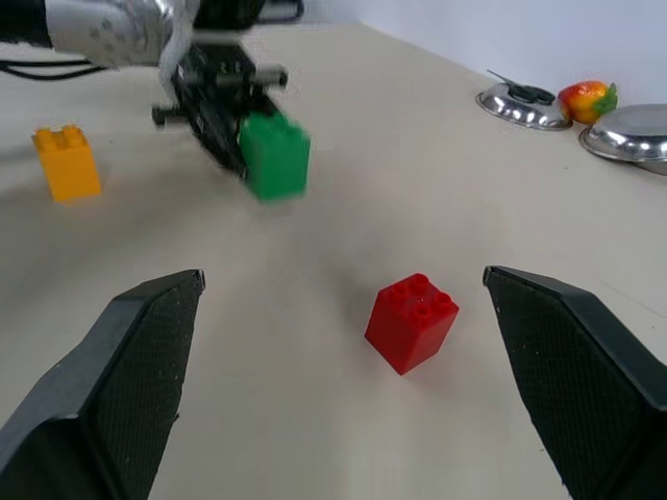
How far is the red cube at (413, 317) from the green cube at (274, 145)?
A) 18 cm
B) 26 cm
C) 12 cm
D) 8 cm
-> C
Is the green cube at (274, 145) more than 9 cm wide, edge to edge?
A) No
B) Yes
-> A
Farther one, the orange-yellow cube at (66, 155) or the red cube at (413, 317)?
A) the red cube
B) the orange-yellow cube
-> B
